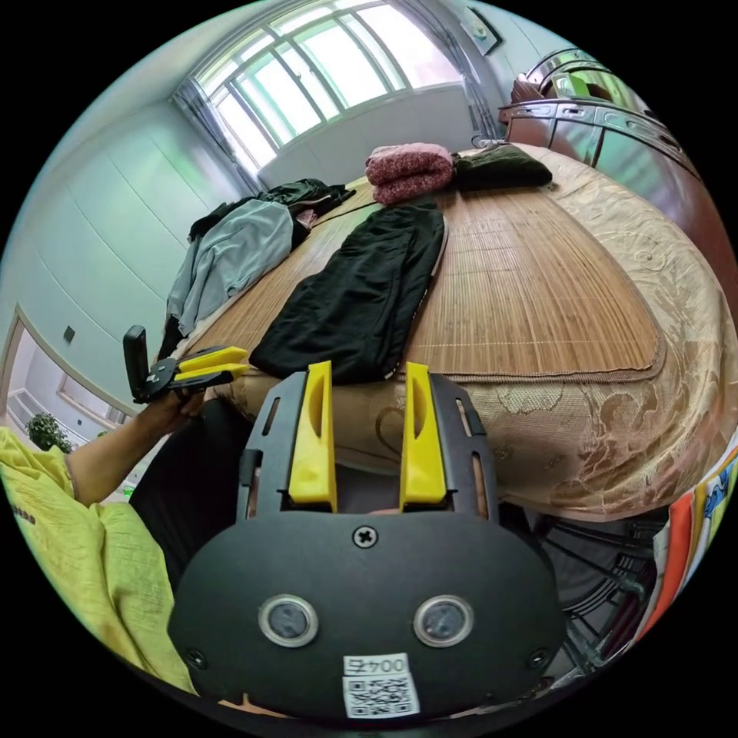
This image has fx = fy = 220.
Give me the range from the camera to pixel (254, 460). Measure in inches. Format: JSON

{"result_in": 2.7}

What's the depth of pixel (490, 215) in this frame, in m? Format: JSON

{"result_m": 0.356}

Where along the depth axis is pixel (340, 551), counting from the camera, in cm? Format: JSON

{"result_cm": 4.1}

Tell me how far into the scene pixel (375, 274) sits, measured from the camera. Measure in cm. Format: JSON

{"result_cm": 34.0}

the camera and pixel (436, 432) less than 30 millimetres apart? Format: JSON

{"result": false}

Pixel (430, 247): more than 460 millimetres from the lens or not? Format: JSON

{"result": false}

